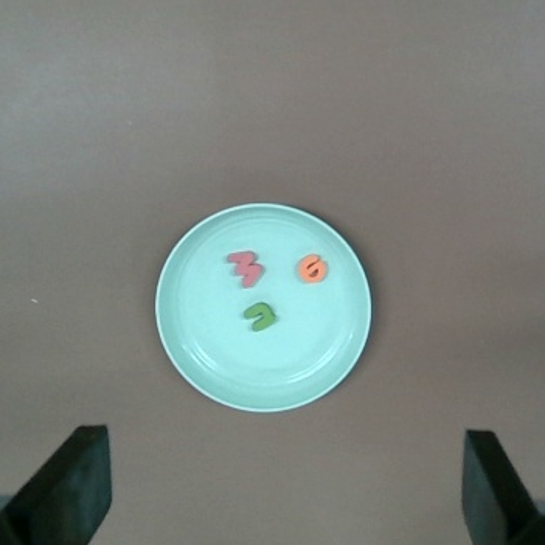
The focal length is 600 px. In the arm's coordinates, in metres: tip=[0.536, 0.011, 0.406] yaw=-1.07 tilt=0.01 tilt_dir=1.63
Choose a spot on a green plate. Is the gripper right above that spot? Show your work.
Green plate: at (295, 371)
Going straight down, the gripper lands at: (321, 241)
Offset right in the picture: about -0.027 m
Offset up in the picture: about -0.128 m
Picture right, in the arm's axes = (cos(yaw), sin(yaw)) = (cos(-1.07), sin(-1.07)) = (0.480, -0.877)
Picture up, in the arm's axes = (-sin(yaw), cos(yaw)) = (0.877, 0.480)
Move = offset right * picture right + offset up * picture up = -0.027 * (0.480, -0.877) + (-0.128) * (0.877, 0.480) = (-0.125, -0.038) m
Target = tip + move = (0.536, 0.011) + (-0.125, -0.038) = (0.411, -0.027) m
Length of the move = sqrt((-0.125)^2 + (-0.038)^2) = 0.131 m
Lined up (within 0.02 m)? 0.131 >= 0.02, so no
